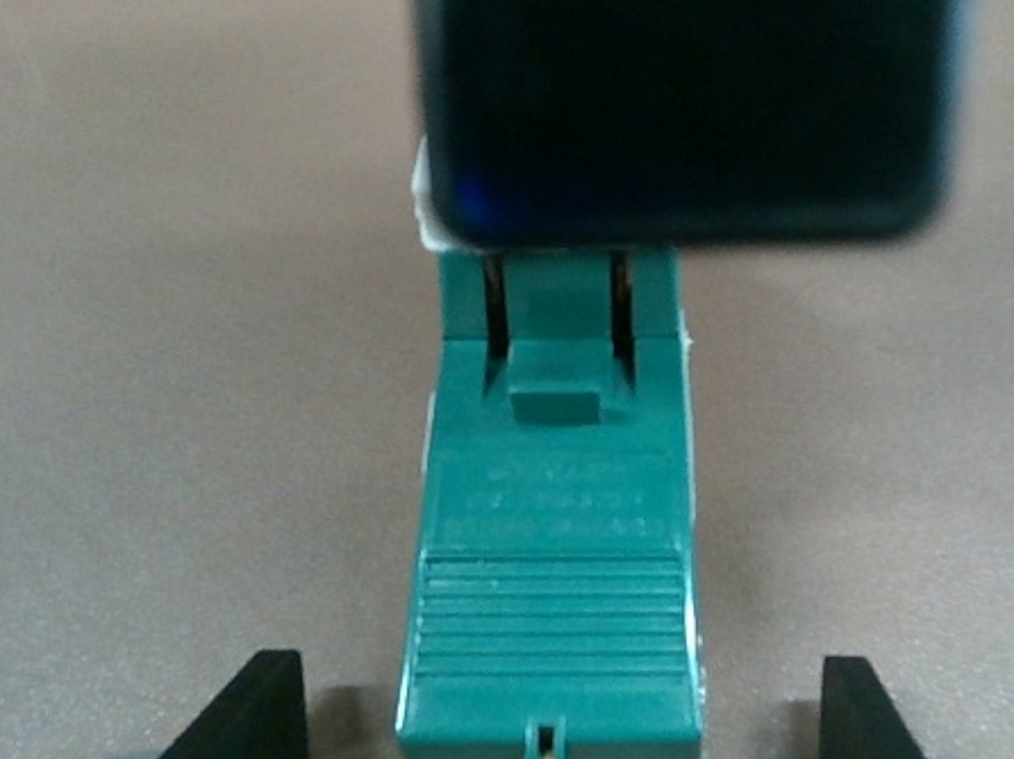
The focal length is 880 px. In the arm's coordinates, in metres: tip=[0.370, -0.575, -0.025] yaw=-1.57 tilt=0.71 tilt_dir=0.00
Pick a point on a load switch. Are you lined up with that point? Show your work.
Load switch: pixel (553, 571)
Where the gripper would land if lowered vertically: (561, 708)
Gap right in the picture ≈ 0.002 m
Gap up in the picture ≈ 0.008 m
Picture right, in the arm's axes = (cos(yaw), sin(yaw)) = (cos(-1.57), sin(-1.57)) = (0.001, -1.000)
Picture up, in the arm's axes = (-sin(yaw), cos(yaw)) = (1.000, 0.001)
Move = gap right × picture right + gap up × picture up = 0.002 × (0.001, -1.000) + 0.008 × (1.000, 0.001) = (0.008, -0.002) m
Target = tip + move = (0.370, -0.575) + (0.008, -0.002) = (0.378, -0.577) m
Length of the move = √(0.008² + (-0.002)²) = 0.008 m
Lined up (within 0.02 m)? 0.008 < 0.02, so yes
